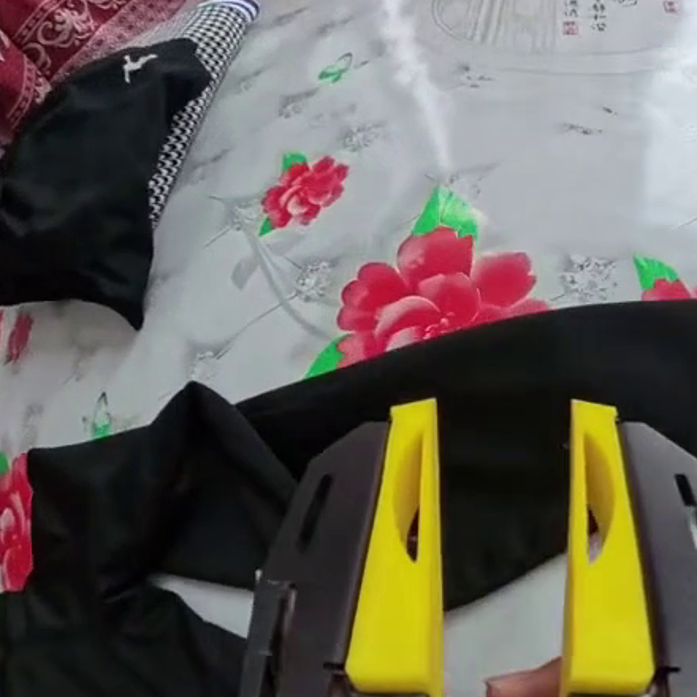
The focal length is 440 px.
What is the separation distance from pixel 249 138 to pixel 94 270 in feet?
0.605

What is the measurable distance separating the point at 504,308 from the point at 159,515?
25.1cm

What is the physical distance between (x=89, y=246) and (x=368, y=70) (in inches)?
11.26

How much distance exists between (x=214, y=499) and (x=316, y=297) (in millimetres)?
145

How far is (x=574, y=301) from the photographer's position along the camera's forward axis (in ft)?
0.723

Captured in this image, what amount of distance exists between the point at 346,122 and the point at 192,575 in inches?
14.19

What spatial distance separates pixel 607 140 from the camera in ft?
0.814

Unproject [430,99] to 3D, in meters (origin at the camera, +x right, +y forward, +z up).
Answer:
(0.055, 0.330, 0.203)

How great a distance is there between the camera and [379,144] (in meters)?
0.332

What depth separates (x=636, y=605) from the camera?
0.051m

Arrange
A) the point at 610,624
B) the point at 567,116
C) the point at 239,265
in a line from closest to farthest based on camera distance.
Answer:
the point at 610,624 < the point at 567,116 < the point at 239,265

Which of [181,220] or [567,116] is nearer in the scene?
[567,116]

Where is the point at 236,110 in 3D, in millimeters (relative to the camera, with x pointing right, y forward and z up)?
(-130, 452, 255)

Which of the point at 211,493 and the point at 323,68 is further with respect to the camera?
the point at 323,68

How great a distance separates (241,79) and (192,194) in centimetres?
17.1

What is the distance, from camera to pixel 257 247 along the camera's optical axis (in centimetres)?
34.7

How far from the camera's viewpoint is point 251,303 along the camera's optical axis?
1.078 ft

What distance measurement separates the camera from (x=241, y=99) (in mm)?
459

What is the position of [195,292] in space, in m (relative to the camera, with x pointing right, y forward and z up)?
(-0.126, 0.364, 0.047)

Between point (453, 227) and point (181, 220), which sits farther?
point (181, 220)

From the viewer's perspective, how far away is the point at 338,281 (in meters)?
0.298

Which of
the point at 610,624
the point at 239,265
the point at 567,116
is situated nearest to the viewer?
the point at 610,624

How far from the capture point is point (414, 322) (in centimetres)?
26.1
